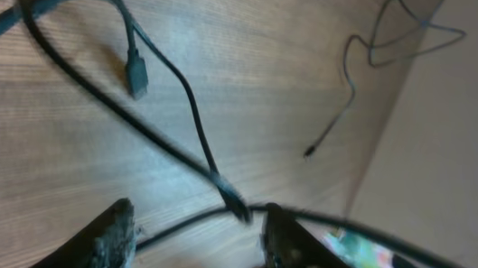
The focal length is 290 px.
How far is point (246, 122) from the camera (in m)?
0.326
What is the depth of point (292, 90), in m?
0.369
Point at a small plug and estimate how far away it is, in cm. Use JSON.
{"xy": [135, 70], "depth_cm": 21.1}
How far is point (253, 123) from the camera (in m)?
0.336
